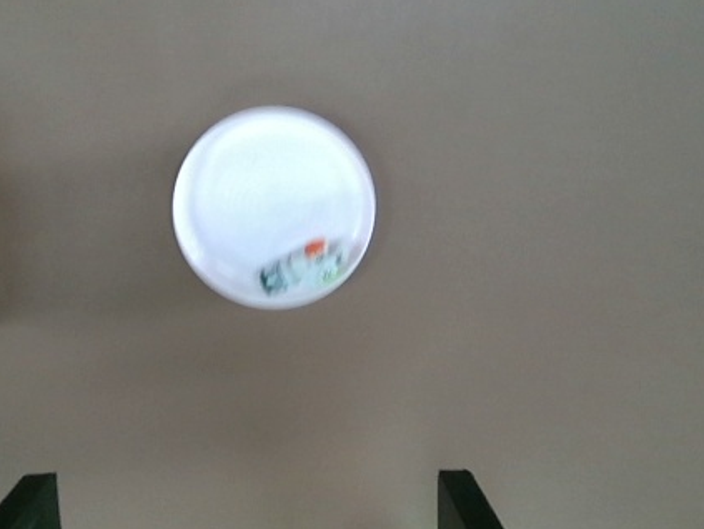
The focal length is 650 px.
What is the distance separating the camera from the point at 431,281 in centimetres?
63.2

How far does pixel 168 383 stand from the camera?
0.65 meters

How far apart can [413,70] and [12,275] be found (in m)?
0.43

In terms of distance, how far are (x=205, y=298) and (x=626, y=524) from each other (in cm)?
51.8

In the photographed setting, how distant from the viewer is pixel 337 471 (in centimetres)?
69.7

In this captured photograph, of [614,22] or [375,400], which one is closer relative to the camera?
[614,22]

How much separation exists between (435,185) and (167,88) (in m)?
0.26

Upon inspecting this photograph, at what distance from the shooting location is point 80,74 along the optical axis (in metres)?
0.55

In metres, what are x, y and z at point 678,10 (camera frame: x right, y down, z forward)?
(0.274, -0.215, 0.562)

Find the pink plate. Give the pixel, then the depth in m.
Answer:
[257,187], 0.590 m

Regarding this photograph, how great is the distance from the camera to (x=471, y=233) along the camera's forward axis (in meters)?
0.62

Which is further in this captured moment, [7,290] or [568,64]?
[7,290]

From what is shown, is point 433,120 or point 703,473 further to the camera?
point 703,473

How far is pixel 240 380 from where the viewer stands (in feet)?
2.15

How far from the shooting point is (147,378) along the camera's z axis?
0.65 metres

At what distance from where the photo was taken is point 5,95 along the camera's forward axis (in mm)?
555

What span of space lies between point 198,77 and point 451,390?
0.39 meters

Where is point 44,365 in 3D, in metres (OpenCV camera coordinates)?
(-0.319, 0.105, 0.642)
